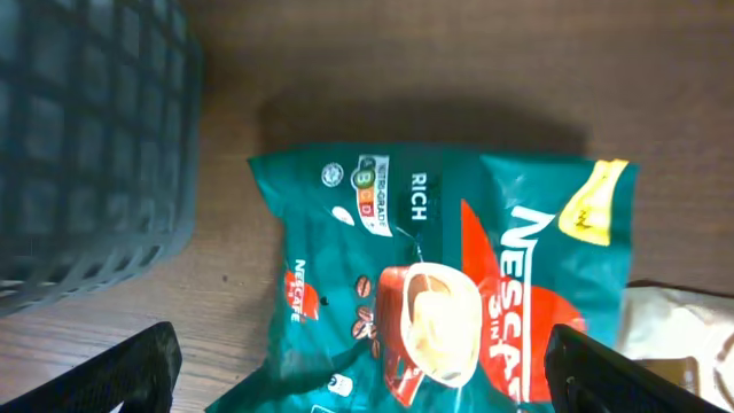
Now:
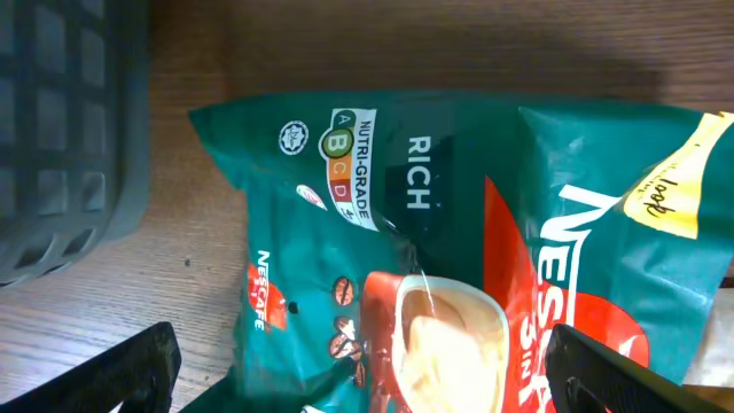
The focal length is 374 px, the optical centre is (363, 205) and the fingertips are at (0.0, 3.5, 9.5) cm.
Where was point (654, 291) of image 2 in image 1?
[585, 286]
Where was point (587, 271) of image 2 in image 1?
[537, 270]
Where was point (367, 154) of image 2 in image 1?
[384, 185]
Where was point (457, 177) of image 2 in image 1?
[443, 200]
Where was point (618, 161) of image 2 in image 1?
[548, 190]
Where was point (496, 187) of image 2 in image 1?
[470, 207]
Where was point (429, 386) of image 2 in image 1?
[427, 345]
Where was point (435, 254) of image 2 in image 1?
[431, 250]
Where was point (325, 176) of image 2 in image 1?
[355, 200]
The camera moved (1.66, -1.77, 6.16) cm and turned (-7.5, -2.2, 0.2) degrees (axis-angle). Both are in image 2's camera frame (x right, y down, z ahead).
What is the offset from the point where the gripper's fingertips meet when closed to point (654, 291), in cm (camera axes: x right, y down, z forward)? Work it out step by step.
In image 1: (585, 286)
Lens distortion: small
Without the rotation = (585, 286) rotated by (7.5, 2.2, -0.2) degrees = (600, 236)
Parallax in y = 236 - 291 = -55 px
Pixels from centre = 236 - 205 = 31 px
Depth = (focal length * move down - pixels from centre * move ahead) / parallax = (374 * (-1.77) - 31 * 6.16) / (-55) = (-661.98 - 190.96) / (-55) = -852.94 / (-55) = 15.5 cm
Right of the camera: about 12.2 cm
Down from the camera: about 3.7 cm
Offset = (right, down, depth) - fingertips = (12.2, 3.7, 15.5) - (0.0, 3.5, 9.5) = (12.2, 0.2, 6.0) cm
Between the fingers? no
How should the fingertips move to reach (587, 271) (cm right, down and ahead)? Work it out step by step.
In image 1: (537, 270)
Lens distortion: small
Without the rotation = (537, 270) rotated by (7.5, 2.2, -0.2) degrees = (552, 221)
Parallax in y = 221 - 271 = -50 px
Pixels from centre = 221 - 205 = 16 px
Depth = (focal length * move down - pixels from centre * move ahead) / parallax = (374 * (-1.77) - 16 * 6.16) / (-50) = (-661.98 - 98.56) / (-50) = -760.54 / (-50) = 15.2 cm
Right of the camera = (x - centre x) * depth / focal length = (587 - 363) * 15.2 / 374 = 9.1 cm
Down from the camera = (y - centre y) * depth / focal length = (271 - 205) * 15.2 / 374 = 2.7 cm
Offset = (right, down, depth) - fingertips = (9.1, 2.7, 15.2) - (0.0, 3.5, 9.5) = (9.1, -0.8, 5.7) cm
Between the fingers? no
